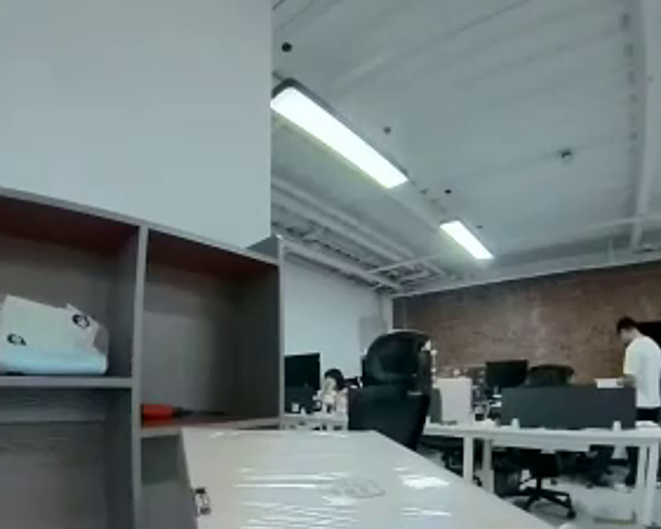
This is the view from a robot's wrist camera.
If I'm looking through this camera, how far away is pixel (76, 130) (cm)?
Estimated at 51.1cm.
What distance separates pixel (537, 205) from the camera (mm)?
Around 3672mm.
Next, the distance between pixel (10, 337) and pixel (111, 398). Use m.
Roughly 0.189m in a straight line.
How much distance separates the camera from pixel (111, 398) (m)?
Pixel (111, 398) sits about 0.425m away.
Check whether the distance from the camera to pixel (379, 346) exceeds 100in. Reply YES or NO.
NO
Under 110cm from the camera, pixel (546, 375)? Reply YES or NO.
NO
